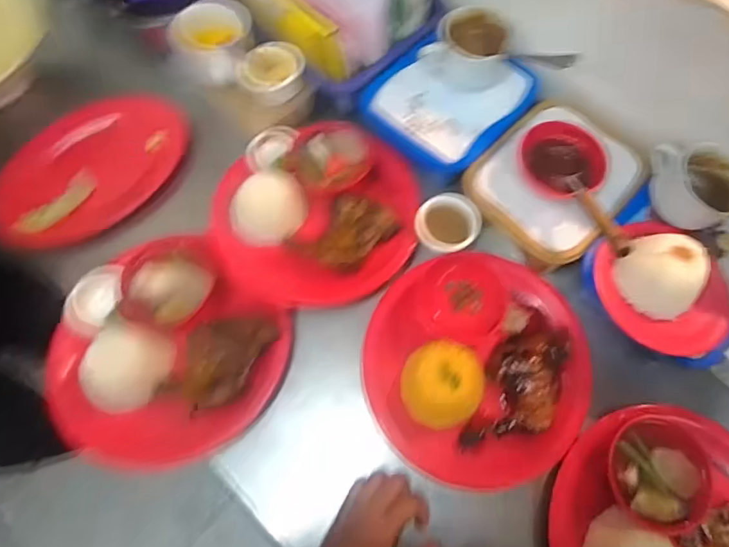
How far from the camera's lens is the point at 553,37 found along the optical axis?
21.92 inches

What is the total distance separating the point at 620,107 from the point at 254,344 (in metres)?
0.503

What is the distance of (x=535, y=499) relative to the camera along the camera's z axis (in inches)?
20.14

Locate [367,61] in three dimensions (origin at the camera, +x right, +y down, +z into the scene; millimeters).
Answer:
(5, -277, 619)

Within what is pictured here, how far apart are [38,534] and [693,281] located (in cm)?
146.8

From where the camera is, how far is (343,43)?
0.628 meters

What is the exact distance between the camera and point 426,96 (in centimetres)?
60.7

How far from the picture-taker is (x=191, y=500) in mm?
1297

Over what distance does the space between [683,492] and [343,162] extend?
1.662ft

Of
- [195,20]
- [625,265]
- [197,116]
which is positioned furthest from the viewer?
[197,116]

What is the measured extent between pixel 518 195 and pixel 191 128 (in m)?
0.442

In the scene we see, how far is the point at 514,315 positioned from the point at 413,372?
0.452ft

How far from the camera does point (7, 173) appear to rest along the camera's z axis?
0.649 meters

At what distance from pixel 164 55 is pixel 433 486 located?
0.659 meters

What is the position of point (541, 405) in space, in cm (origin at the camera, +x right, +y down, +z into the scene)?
(18.7, 13.6, 51.7)

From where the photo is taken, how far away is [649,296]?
485 millimetres

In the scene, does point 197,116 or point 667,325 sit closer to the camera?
point 667,325

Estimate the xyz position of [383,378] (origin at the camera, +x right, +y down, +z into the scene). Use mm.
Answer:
(23, 109, 547)

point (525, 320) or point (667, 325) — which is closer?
point (667, 325)

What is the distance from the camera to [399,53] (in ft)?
2.019

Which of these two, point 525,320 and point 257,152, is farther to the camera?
point 257,152

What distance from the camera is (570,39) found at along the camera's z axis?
0.545m

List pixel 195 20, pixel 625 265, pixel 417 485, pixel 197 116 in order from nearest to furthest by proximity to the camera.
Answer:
pixel 625 265 < pixel 417 485 < pixel 195 20 < pixel 197 116
